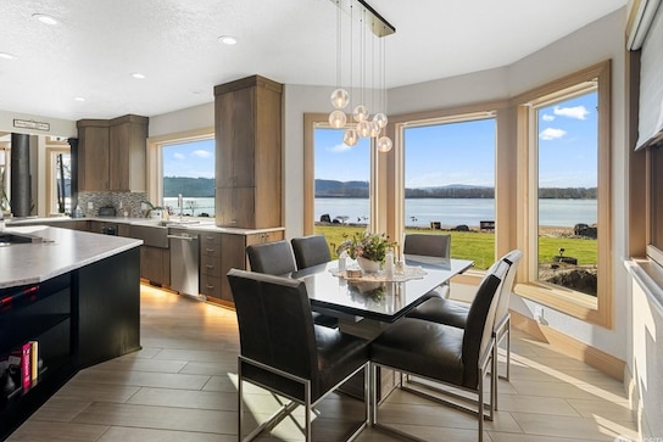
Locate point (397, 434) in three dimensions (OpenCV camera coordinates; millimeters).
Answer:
(341, 1104, 1993)

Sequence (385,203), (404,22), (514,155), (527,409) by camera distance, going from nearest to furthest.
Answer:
1. (527,409)
2. (404,22)
3. (514,155)
4. (385,203)

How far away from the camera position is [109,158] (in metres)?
5.85

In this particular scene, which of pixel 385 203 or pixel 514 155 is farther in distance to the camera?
pixel 385 203

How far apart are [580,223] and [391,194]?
1.85 metres

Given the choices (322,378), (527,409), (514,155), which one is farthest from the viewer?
(514,155)

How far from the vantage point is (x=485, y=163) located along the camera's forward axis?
13.2 ft

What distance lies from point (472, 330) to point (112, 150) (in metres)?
6.10

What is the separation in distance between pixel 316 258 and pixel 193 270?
2.05 metres

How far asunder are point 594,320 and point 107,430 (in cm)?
326

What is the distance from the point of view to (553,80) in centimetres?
310

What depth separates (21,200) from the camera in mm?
6075

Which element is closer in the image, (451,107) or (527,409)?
(527,409)

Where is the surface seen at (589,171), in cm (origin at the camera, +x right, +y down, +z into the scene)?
(205, -41, 304)

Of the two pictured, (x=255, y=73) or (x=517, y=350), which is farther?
(x=255, y=73)

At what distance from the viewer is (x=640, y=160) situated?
2.47m

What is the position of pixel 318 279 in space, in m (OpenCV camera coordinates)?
(-0.09, 0.37, 2.38)

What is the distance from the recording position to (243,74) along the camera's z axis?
3.90 metres

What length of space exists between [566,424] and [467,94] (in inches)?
119

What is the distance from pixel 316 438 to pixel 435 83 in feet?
11.8

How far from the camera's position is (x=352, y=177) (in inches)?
177

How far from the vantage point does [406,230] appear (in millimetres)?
4435

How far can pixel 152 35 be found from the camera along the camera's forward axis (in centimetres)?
286
